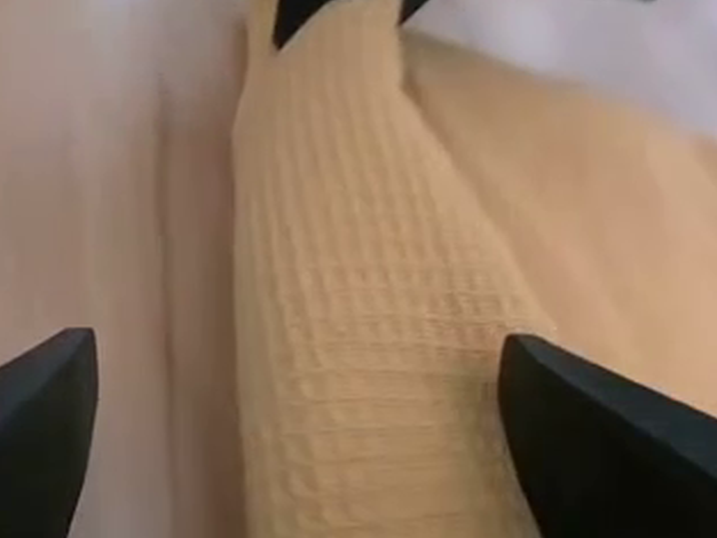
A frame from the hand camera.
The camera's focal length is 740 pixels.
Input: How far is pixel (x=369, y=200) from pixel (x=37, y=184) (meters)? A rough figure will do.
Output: 0.06
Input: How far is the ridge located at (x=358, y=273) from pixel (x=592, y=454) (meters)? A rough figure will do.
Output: 0.05
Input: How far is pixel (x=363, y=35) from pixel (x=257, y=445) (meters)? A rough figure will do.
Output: 0.10
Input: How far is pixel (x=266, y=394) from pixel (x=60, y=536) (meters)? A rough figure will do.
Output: 0.04
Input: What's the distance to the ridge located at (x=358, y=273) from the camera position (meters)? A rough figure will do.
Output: 0.13
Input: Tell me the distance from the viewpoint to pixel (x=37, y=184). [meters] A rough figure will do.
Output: 0.13
